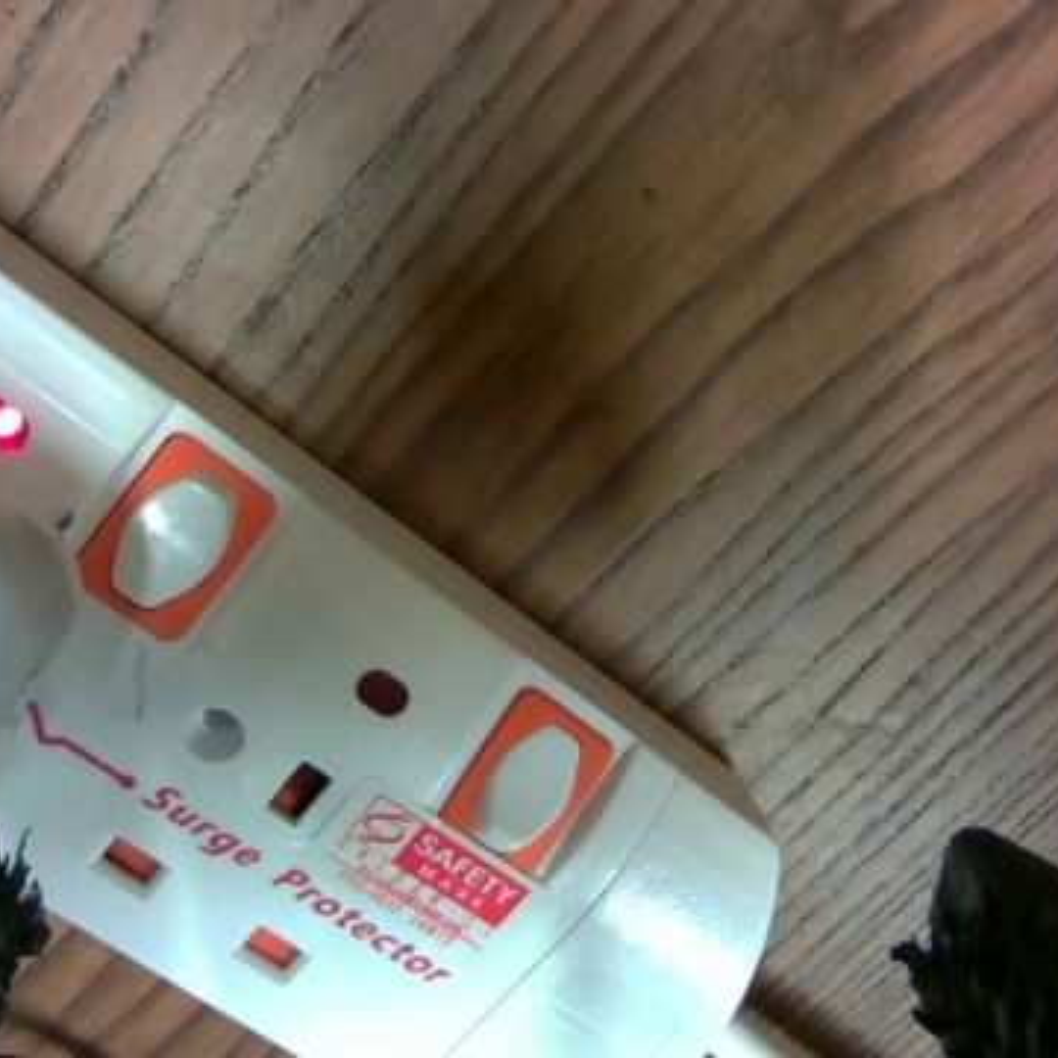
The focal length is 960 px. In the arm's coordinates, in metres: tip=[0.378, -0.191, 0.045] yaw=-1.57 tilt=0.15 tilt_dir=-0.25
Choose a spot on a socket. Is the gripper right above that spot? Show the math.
Socket: at (515, 706)
Going straight down, the gripper lands at: (468, 739)
Offset right in the picture: about 0.006 m
Offset up in the picture: about 0.003 m
Picture right, in the arm's axes = (cos(yaw), sin(yaw)) = (cos(-1.57), sin(-1.57)) = (0.001, -1.000)
Picture up, in the arm's axes = (-sin(yaw), cos(yaw)) = (1.000, 0.001)
Move = offset right * picture right + offset up * picture up = 0.006 * (0.001, -1.000) + 0.003 * (1.000, 0.001) = (0.003, -0.006) m
New position = tip + move = (0.378, -0.191) + (0.003, -0.006) = (0.381, -0.197) m
Distance to move = sqrt(0.003^2 + (-0.006)^2) = 0.007 m
Lined up (within 0.02 m)? 0.007 < 0.02, so yes
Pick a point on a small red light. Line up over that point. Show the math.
Small red light: at (4, 427)
Going straight down, the gripper lands at: (468, 739)
Offset right in the picture: about -0.054 m
Offset up in the picture: about 0.039 m
Picture right, in the arm's axes = (cos(yaw), sin(yaw)) = (cos(-1.57), sin(-1.57)) = (0.001, -1.000)
Picture up, in the arm's axes = (-sin(yaw), cos(yaw)) = (1.000, 0.001)
Move = offset right * picture right + offset up * picture up = -0.054 * (0.001, -1.000) + 0.039 * (1.000, 0.001) = (0.039, 0.054) m
New position = tip + move = (0.378, -0.191) + (0.039, 0.054) = (0.417, -0.137) m
Distance to move = sqrt(0.039^2 + 0.054^2) = 0.067 m
Already lined up (within 0.02 m)? 0.067 >= 0.02, so no
